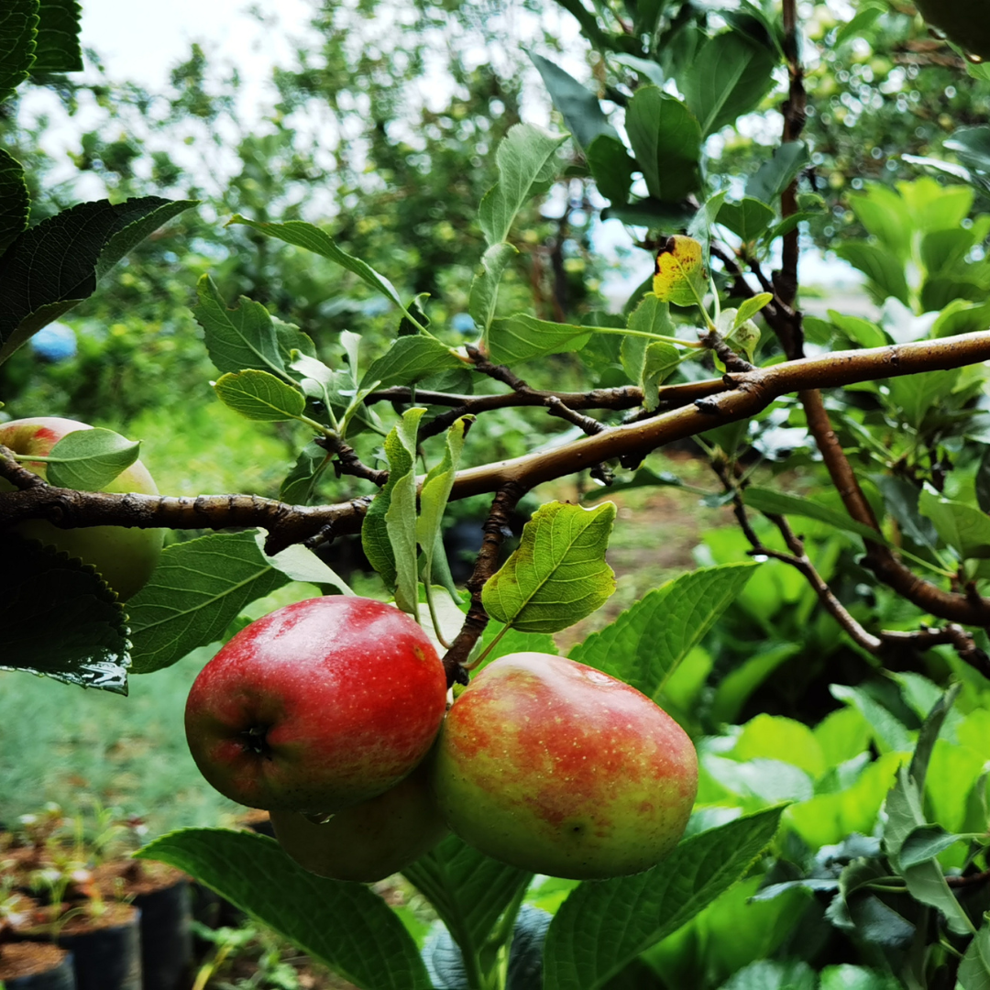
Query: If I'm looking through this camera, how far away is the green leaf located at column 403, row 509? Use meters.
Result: Approx. 0.381 meters.
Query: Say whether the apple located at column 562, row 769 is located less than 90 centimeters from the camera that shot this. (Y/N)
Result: Y.
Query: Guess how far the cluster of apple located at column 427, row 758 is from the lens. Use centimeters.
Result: Approx. 40.0 centimeters.
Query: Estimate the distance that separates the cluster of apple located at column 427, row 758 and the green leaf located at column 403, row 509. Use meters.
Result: Approx. 0.072 meters.
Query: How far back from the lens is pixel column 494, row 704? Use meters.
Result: Approx. 0.384 meters.
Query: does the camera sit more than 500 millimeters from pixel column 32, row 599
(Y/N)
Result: N.
